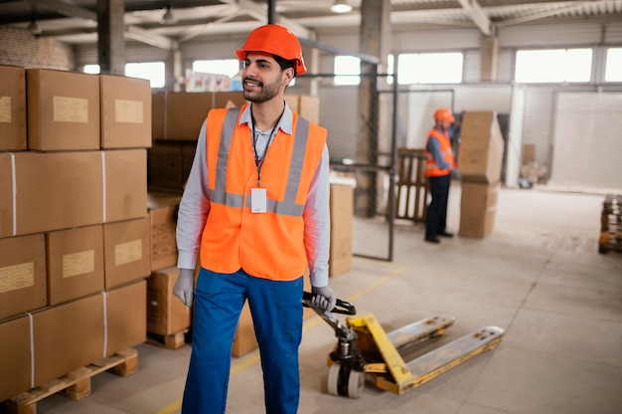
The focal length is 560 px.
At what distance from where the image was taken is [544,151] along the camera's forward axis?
17156mm

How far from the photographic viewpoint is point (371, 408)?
3.49 m

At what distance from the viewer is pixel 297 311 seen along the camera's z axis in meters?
2.61

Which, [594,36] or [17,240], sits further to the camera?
[594,36]

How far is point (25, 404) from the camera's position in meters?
3.10

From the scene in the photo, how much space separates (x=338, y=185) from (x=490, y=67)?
13243 millimetres

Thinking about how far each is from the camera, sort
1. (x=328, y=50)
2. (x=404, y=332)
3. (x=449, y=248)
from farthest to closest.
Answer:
(x=449, y=248) > (x=328, y=50) > (x=404, y=332)

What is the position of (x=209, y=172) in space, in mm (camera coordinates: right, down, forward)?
(-471, -158, 2582)

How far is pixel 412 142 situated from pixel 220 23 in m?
8.51

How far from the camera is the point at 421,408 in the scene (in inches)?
138

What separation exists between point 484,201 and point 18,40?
65.2 ft

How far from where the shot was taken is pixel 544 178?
16.5m

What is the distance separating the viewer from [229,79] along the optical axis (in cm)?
918

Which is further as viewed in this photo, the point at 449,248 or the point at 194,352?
the point at 449,248

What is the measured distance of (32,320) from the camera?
316 cm

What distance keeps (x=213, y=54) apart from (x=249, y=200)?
68.4 feet

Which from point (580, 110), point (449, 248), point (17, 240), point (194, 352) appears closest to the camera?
point (194, 352)

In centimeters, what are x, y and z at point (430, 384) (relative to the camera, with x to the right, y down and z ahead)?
(82, 121, 382)

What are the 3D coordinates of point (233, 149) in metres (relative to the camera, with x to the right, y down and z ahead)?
(-0.35, -0.26, 2.52)

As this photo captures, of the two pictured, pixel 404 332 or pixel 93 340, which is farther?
pixel 404 332

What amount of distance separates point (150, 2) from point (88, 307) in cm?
1454

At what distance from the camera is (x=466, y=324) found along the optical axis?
5.05m

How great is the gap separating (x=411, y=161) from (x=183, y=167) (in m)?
5.67
